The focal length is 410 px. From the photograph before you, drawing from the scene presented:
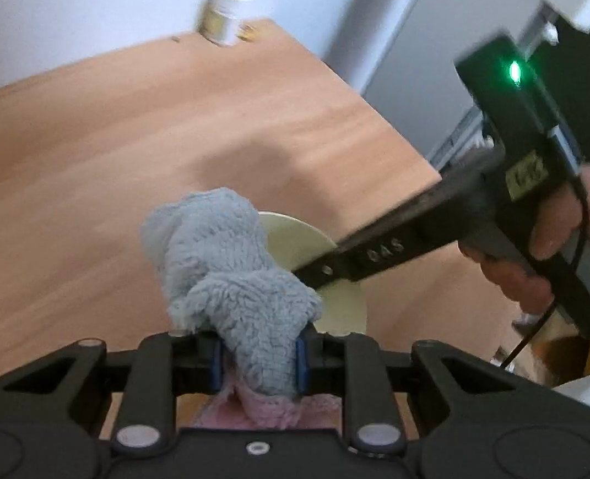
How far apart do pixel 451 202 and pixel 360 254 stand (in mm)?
57

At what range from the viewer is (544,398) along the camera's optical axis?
6.7 cm

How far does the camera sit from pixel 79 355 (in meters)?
0.084

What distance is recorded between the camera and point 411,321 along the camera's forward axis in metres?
0.355

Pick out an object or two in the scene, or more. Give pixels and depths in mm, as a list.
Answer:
- bowl (304, 256): 280 mm
- white cabinet (452, 20): 515 mm

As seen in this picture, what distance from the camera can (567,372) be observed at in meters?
1.313

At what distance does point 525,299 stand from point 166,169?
0.293 metres

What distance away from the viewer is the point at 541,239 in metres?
0.179

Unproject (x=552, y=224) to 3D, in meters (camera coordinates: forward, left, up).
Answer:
(0.172, -0.124, 0.005)

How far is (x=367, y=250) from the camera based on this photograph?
0.212m

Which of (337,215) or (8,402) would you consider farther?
(337,215)

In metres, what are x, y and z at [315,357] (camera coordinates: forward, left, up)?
(0.104, -0.006, -0.030)

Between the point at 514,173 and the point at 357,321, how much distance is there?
132mm

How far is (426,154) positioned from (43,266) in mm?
598

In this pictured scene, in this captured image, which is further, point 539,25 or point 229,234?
point 539,25

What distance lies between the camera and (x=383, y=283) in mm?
363

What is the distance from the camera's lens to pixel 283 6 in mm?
534

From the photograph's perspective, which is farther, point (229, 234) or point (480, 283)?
point (480, 283)
